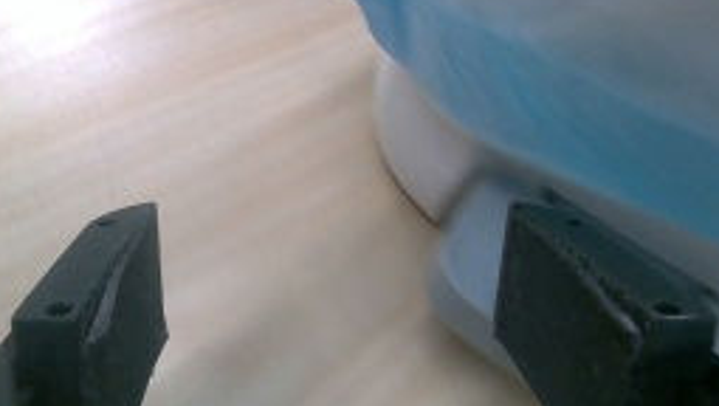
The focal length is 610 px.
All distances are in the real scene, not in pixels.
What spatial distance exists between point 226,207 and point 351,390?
0.056m

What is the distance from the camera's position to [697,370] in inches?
2.93

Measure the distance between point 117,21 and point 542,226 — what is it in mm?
154

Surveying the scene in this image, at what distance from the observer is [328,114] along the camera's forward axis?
189 mm

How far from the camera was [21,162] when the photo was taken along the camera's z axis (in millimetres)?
149

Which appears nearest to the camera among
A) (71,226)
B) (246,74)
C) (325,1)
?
(71,226)

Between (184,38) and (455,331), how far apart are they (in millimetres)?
122

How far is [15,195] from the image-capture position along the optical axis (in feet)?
0.468

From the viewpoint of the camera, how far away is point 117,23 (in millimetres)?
188

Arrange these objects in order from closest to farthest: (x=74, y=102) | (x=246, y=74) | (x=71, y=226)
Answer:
(x=71, y=226)
(x=74, y=102)
(x=246, y=74)

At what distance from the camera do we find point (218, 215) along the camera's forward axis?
156 mm

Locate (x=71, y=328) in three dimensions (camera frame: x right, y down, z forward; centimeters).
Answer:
(-3.3, 1.4, 6.5)

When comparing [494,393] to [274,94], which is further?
[274,94]

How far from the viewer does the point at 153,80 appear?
17.8 centimetres

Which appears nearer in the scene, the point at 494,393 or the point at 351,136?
the point at 494,393

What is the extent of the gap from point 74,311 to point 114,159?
100mm

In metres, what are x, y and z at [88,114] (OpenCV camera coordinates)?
(-0.076, -0.025, 0.164)

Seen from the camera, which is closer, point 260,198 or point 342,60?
point 260,198

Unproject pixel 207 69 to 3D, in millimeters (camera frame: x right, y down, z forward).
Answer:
(-48, -42, 187)

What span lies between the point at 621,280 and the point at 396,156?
10.1 centimetres

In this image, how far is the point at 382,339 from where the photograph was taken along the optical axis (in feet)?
0.486

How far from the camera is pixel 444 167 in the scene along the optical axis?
0.163 metres
